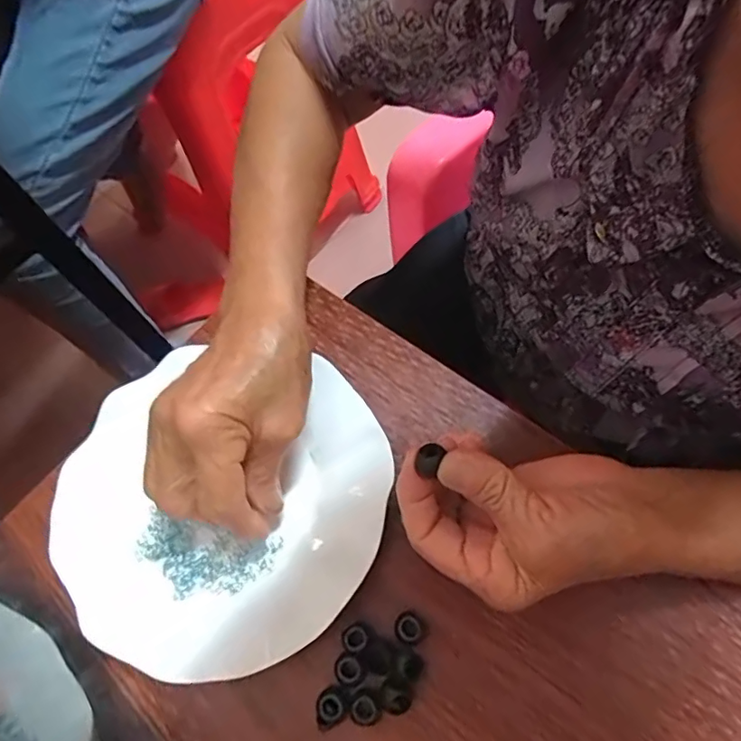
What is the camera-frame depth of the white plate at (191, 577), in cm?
29.7
